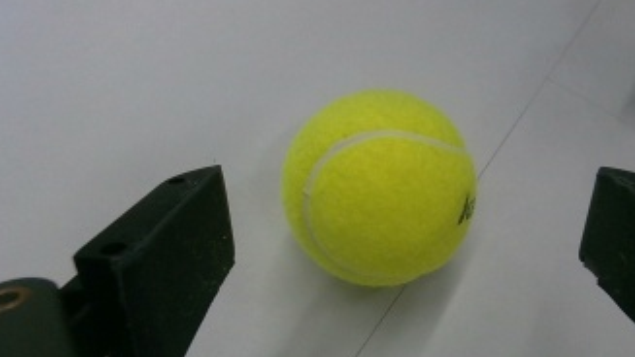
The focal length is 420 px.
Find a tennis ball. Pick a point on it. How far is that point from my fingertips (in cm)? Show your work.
Where the fingertips would meet: pixel (399, 206), depth ≈ 10.8 cm
Tennis ball: pixel (379, 169), depth ≈ 11.7 cm
Ahead = object depth - fingertip depth = 11.7 - 10.8 = 0.9 cm
Right of the fingertips ≈ -0.5 cm
Down from the fingertips ≈ -1.1 cm
Distance = √(ahead² + right² + down²) = √(0.9² + (-0.5)² + (-1.1)²) = 1.5 cm
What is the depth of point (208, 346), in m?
0.146
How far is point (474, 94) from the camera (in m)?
0.228
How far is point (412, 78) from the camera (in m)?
0.226
